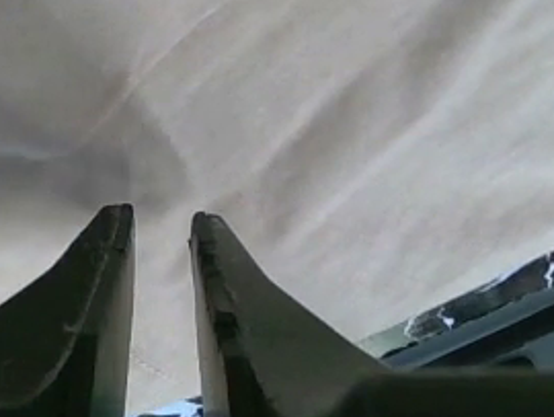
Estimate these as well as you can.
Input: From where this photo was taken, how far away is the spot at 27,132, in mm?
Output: 134
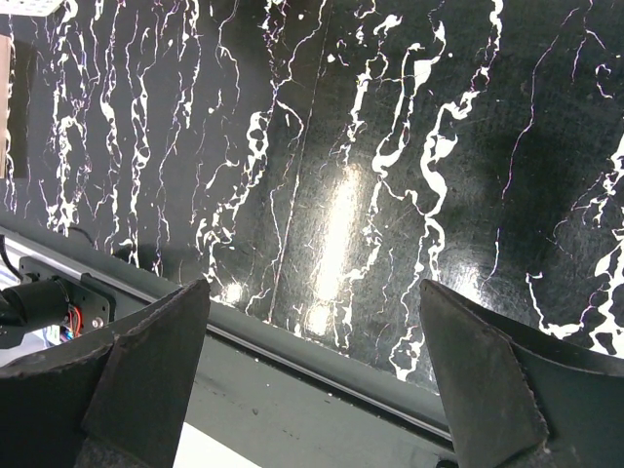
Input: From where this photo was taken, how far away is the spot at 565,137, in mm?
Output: 262
